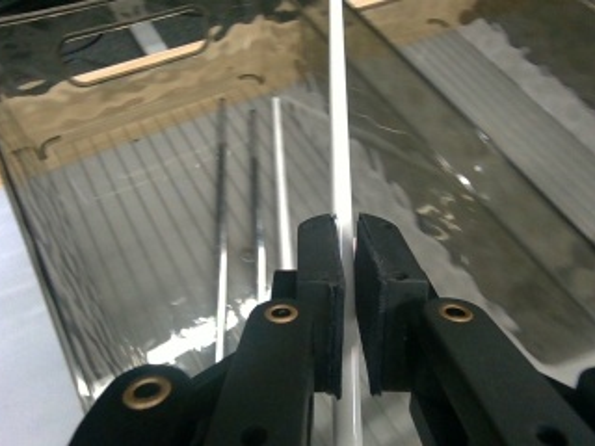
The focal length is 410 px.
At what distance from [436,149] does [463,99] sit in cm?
12.2

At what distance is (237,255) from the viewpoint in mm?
219

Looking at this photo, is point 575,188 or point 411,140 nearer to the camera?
point 411,140

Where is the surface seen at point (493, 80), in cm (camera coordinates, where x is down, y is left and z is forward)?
(-11.1, -15.4, 31.0)

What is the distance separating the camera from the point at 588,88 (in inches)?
10.91

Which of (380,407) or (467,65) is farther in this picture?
(467,65)

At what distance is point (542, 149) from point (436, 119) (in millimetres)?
136

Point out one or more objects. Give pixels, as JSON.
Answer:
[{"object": "thin white stick", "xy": [339, 103]}]

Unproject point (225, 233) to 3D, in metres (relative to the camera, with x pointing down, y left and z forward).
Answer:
(0.006, 0.039, 0.224)

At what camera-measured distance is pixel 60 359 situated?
187 millimetres

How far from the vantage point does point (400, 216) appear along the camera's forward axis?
21.8 cm

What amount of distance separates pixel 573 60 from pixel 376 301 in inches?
11.90

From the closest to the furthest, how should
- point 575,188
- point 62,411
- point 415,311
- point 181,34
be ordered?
1. point 415,311
2. point 62,411
3. point 181,34
4. point 575,188

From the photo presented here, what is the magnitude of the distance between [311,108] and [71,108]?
0.475 ft

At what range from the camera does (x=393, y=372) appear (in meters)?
0.076

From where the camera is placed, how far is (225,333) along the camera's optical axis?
19.8 cm

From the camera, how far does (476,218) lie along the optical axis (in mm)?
172

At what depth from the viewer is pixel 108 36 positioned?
0.710 ft
